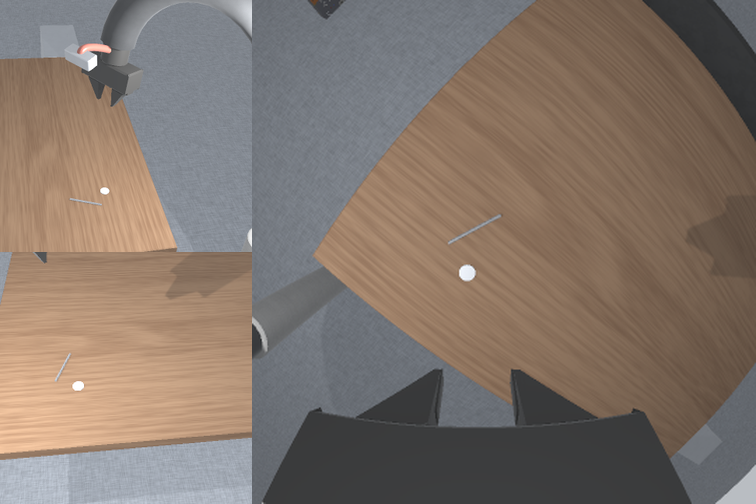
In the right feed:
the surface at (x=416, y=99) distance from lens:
115.0 cm
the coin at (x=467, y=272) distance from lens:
41.0 cm
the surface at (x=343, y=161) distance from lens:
115.5 cm
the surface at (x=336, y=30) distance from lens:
102.2 cm
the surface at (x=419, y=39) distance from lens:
109.5 cm
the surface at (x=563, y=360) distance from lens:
45.7 cm
